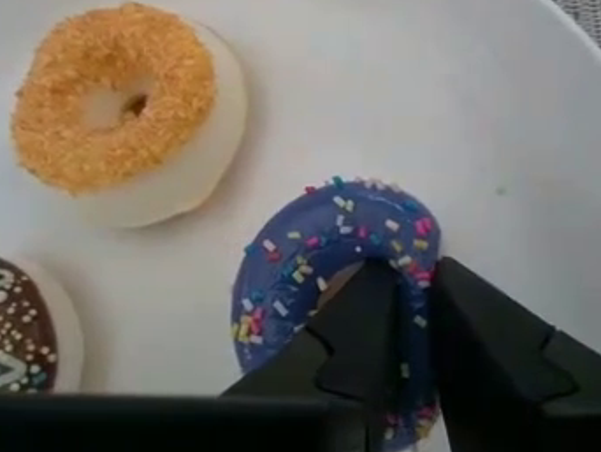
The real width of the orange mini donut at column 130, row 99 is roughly 48 millimeters.
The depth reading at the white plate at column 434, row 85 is 132 millimeters.
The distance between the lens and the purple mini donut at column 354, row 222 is 104 millimeters.
